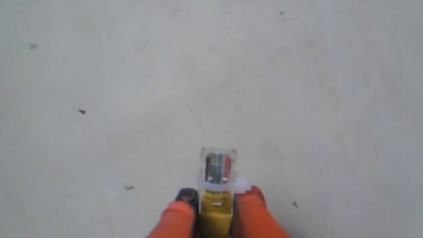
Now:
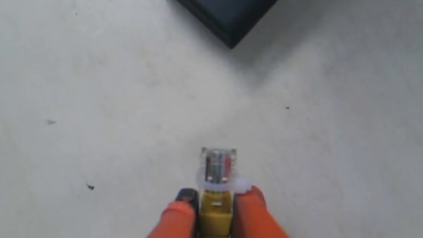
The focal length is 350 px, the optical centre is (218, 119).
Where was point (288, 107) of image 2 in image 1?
[278, 15]
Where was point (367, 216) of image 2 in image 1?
[363, 124]
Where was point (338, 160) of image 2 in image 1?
[333, 68]
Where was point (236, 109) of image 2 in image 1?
[222, 21]
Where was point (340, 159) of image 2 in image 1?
[335, 67]
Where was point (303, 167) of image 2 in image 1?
[296, 78]
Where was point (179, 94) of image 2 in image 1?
[159, 9]
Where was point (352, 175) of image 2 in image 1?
[348, 83]
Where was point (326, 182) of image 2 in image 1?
[321, 93]
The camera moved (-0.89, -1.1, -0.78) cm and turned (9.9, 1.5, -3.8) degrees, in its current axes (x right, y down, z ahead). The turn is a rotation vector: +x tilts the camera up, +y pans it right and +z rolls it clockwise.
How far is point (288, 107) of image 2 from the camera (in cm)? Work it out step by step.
Same point in image 1: (278, 15)
Lens distortion: small
Without the rotation = (278, 15) rotated by (-9.9, -1.5, 3.8) degrees = (271, 82)
Parallax in y = 82 - 107 = -25 px
Pixels from centre = 82 - 119 = -37 px
Depth = (focal length * move down - pixels from centre * move ahead) / parallax = (350 * (-1.1) - (-37) * (-0.78)) / (-25) = (-385 - 28.86) / (-25) = -413.86 / (-25) = 16.6 cm
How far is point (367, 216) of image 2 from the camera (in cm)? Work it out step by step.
Same point in image 1: (363, 124)
Lens distortion: small
Without the rotation = (363, 124) rotated by (-9.9, -1.5, 3.8) degrees = (352, 194)
Parallax in y = 194 - 216 = -22 px
Pixels from centre = 194 - 119 = 75 px
Depth = (focal length * move down - pixels from centre * move ahead) / parallax = (350 * (-1.1) - 75 * (-0.78)) / (-22) = (-385 - (-58.5)) / (-22) = -326.5 / (-22) = 14.8 cm
